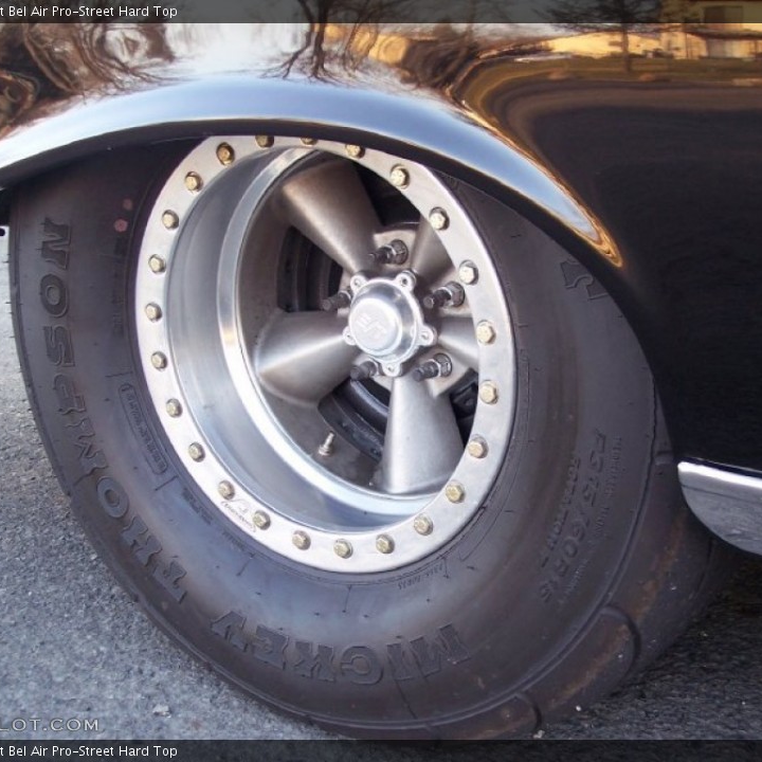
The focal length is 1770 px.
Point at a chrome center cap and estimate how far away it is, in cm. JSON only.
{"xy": [387, 321], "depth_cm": 162.2}
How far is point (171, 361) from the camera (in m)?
1.72
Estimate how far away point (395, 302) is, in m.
1.63
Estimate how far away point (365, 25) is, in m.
1.39
